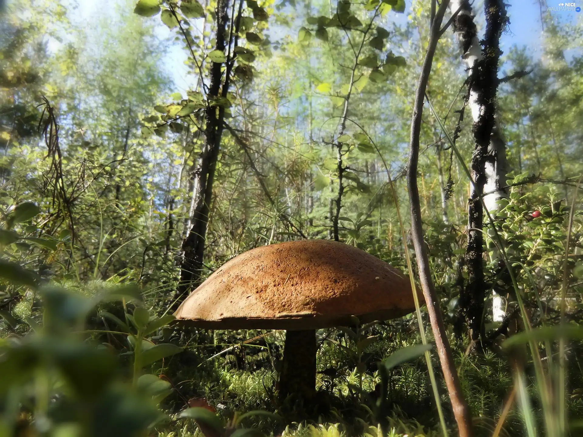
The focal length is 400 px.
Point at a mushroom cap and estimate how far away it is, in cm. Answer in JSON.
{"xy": [298, 288], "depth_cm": 23.8}
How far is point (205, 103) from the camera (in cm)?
46.2
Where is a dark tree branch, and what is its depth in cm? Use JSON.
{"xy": [262, 181], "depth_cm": 52.8}
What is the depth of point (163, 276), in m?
0.430
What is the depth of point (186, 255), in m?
0.435
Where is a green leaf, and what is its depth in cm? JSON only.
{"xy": [406, 355], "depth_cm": 15.7}
